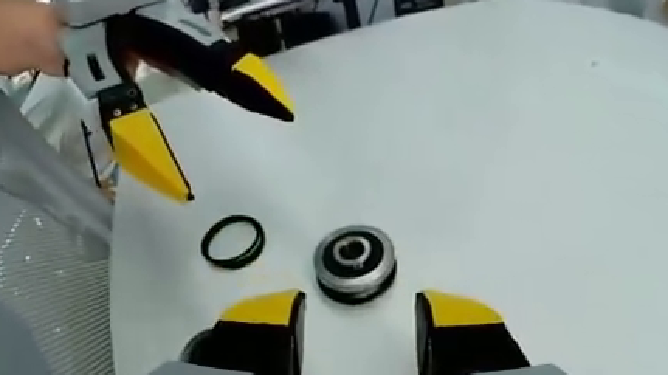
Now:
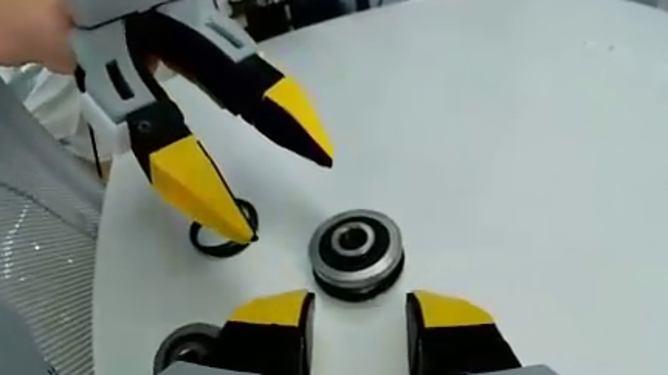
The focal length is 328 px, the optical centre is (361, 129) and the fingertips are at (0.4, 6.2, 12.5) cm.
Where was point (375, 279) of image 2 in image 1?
[372, 284]
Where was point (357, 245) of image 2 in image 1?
[355, 255]
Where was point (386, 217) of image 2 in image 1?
[381, 232]
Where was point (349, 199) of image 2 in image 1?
[346, 214]
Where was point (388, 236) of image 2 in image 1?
[382, 247]
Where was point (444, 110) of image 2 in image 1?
[433, 129]
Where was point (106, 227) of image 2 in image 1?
[117, 242]
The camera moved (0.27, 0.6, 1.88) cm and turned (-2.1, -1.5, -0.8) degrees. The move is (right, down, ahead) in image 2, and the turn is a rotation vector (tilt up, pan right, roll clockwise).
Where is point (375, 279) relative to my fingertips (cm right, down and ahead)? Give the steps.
Same point in image 1: (372, 284)
Lens distortion: small
Corrected for the turn = (372, 284) rotated by (2.1, 1.5, 0.8) degrees = (378, 270)
Parallax in y = 270 - 279 = -9 px, too small to triangulate
Depth ≈ 12.2 cm
Right of the camera ≈ 0.6 cm
Down from the camera ≈ 6.0 cm
From the fingertips = (right, down, depth) - fingertips = (0.6, 6.0, 12.2) - (0.4, 6.2, 12.5) = (0.2, -0.2, -0.3) cm
Would the fingertips close on that exact spot? yes
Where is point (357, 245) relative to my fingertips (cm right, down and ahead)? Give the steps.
Same point in image 1: (355, 255)
Lens distortion: small
Corrected for the turn = (355, 255) rotated by (2.1, 1.5, 0.8) degrees = (362, 241)
Parallax in x = 362 - 357 = 5 px, too small to triangulate
Depth ≈ 13.1 cm
Right of the camera ≈ -0.2 cm
Down from the camera ≈ 4.9 cm
From the fingertips = (right, down, depth) - fingertips = (-0.2, 4.9, 13.1) - (0.4, 6.2, 12.5) = (-0.6, -1.3, 0.6) cm
Would the fingertips close on that exact spot? maybe
